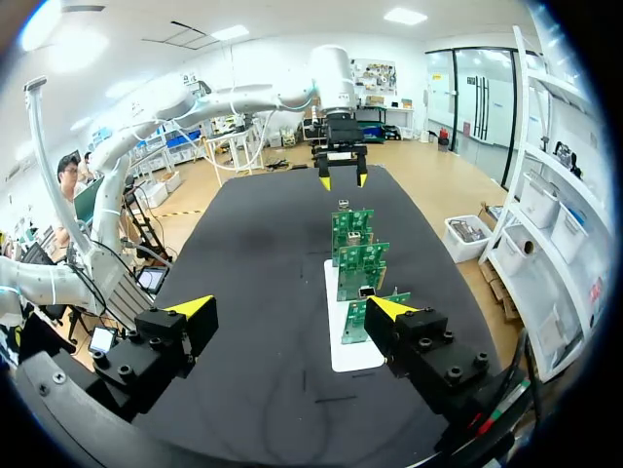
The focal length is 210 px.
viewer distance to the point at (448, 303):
285 millimeters.
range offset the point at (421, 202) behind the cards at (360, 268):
1578 millimeters.
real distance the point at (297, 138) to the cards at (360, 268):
3853 millimeters.
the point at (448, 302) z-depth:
287 millimeters.
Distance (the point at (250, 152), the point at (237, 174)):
401 millimeters.
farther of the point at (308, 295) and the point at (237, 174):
The point at (237, 174).
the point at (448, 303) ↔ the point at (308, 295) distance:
269 millimeters.
